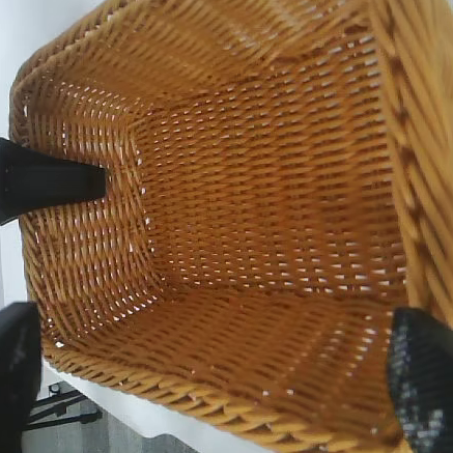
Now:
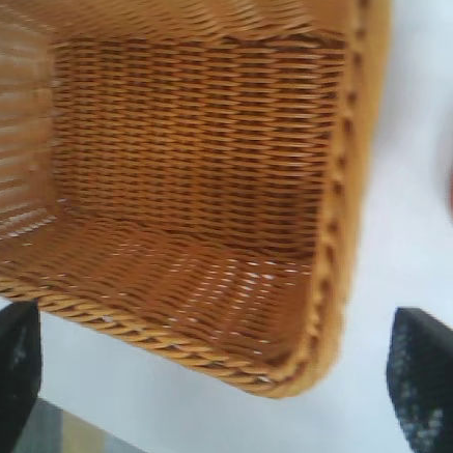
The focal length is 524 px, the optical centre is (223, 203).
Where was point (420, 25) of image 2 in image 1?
out of view
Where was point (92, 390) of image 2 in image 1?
out of view
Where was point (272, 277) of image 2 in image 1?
hidden
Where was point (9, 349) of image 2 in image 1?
on the gripper
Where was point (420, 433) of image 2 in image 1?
on the gripper
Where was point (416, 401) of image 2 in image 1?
on the gripper
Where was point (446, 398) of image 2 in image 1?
on the gripper
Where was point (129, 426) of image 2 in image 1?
out of view
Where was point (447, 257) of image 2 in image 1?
out of view
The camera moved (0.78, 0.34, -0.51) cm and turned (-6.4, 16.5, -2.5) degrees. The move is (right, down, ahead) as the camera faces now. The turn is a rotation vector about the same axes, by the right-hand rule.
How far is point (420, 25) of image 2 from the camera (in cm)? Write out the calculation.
Match in image 1: out of view, so can't triangulate
Estimated depth ~ 24.7 cm
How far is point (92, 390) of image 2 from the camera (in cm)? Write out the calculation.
Match in image 1: out of view, so can't triangulate
Estimated depth ~ 40.5 cm
